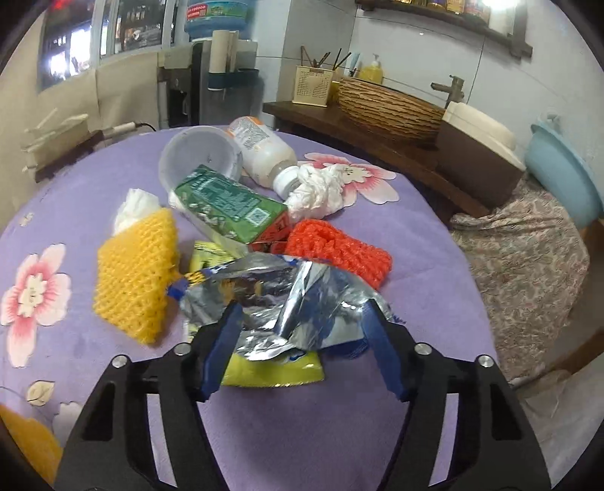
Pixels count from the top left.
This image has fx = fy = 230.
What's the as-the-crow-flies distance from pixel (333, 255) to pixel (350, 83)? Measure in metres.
About 0.601 m.
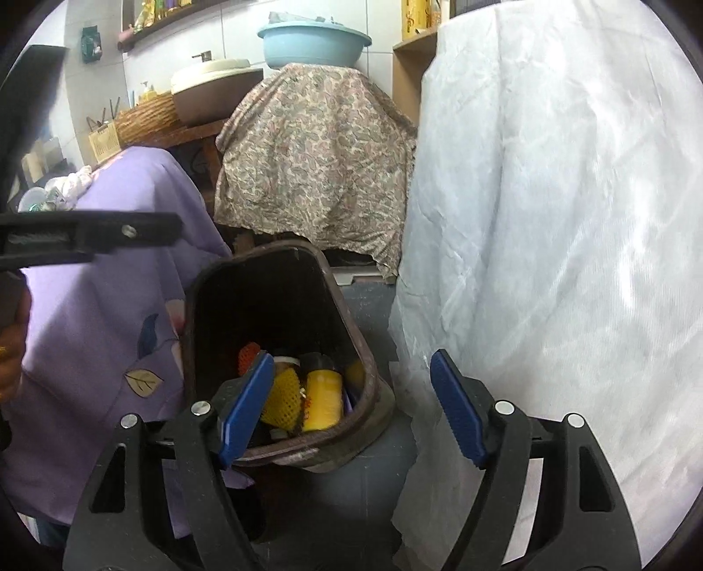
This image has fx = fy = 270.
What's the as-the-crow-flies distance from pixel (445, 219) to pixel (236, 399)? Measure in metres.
About 0.341 m.
